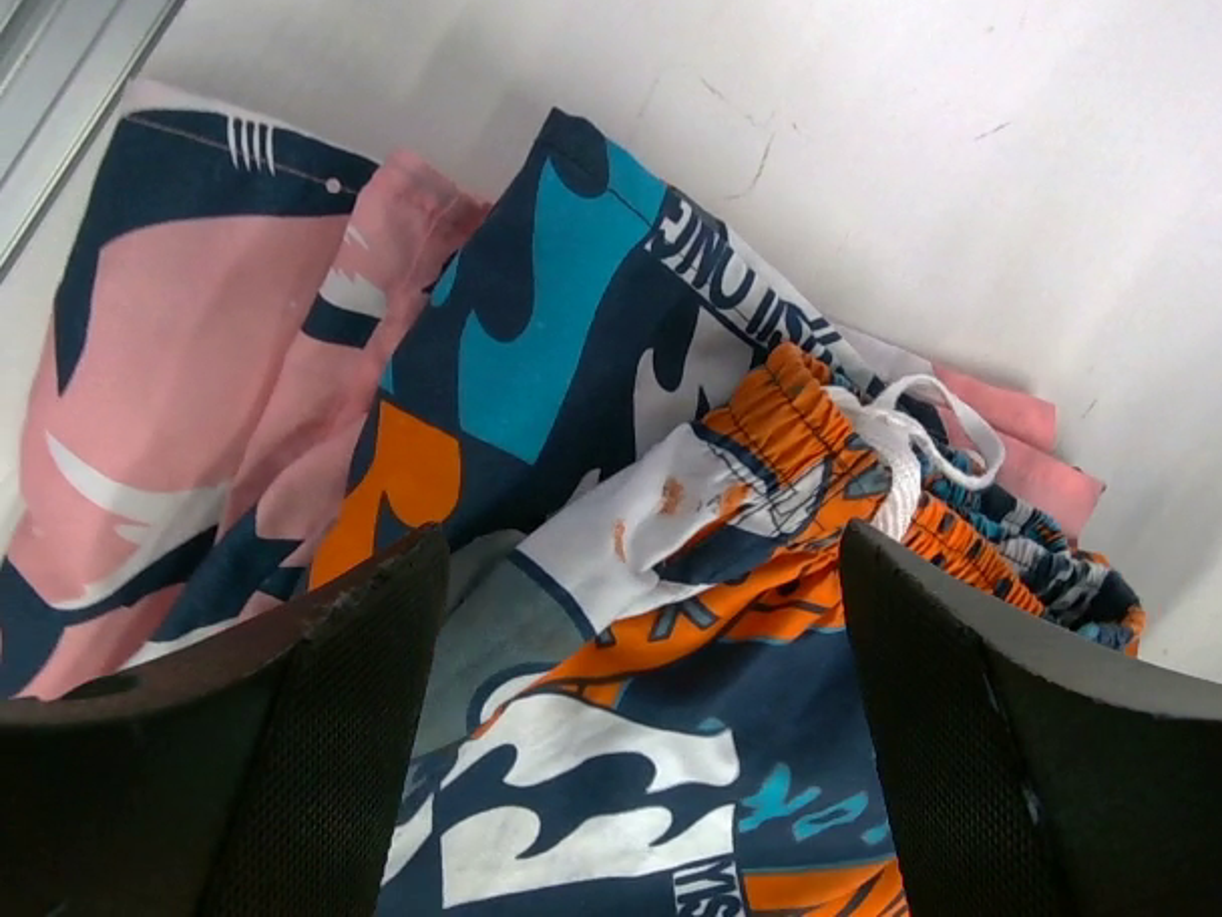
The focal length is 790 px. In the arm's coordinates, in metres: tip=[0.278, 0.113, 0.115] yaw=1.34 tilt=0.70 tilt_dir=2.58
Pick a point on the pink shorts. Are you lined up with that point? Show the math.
Pink shorts: at (181, 354)
Where the gripper would land if it went straight down: (615, 514)
Error right in the image ≈ -0.092 m
Error up in the image ≈ 0.030 m
Image right, in the arm's axes = (cos(yaw), sin(yaw)) = (cos(1.34), sin(1.34)) = (0.229, 0.973)
Image up, in the arm's axes = (-sin(yaw), cos(yaw)) = (-0.973, 0.229)
Move = error right × image right + error up × image up = -0.092 × (0.229, 0.973) + 0.030 × (-0.973, 0.229) = (-0.050, -0.083) m
Goal = tip + move = (0.278, 0.113) + (-0.050, -0.083) = (0.228, 0.030) m
Distance to move = √((-0.050)² + (-0.083)²) = 0.097 m
Lined up (within 0.02 m)? 0.097 ≥ 0.02, so no
